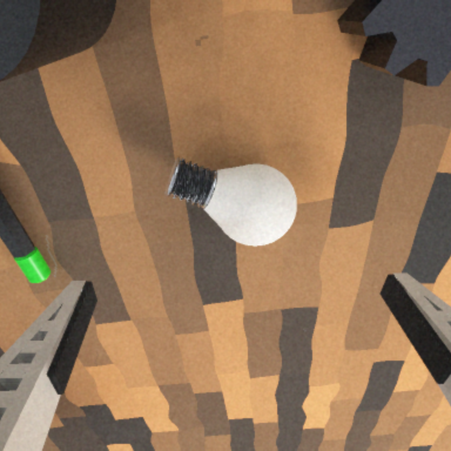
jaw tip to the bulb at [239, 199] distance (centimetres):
2.9
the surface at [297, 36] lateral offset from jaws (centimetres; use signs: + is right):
+1.4
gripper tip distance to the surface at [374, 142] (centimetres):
6.2
